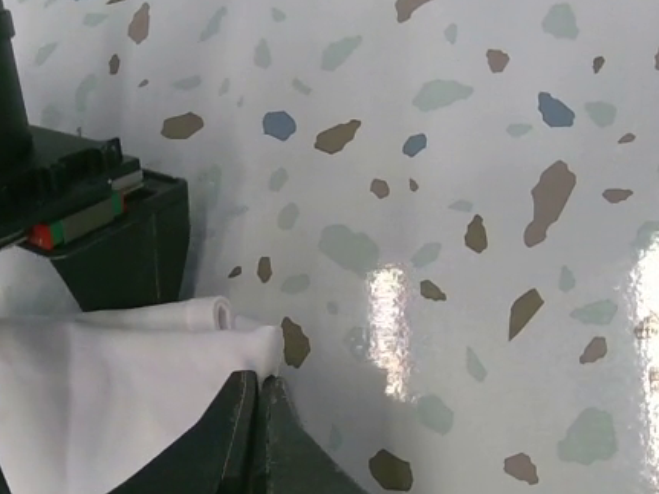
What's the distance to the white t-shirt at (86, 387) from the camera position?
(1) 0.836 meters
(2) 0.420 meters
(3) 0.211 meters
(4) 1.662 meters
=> (3) 0.211 meters
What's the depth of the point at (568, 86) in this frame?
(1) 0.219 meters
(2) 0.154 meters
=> (1) 0.219 meters
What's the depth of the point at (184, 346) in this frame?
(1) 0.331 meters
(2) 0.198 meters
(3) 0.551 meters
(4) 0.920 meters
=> (2) 0.198 meters
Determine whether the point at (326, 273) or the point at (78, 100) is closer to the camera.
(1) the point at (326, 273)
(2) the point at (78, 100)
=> (1) the point at (326, 273)
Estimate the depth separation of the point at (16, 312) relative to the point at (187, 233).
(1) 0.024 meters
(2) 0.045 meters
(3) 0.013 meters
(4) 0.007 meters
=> (2) 0.045 meters
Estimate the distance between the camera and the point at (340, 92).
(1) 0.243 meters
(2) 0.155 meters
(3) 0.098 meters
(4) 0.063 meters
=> (1) 0.243 meters
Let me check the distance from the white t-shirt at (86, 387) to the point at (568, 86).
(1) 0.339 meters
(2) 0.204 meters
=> (2) 0.204 meters
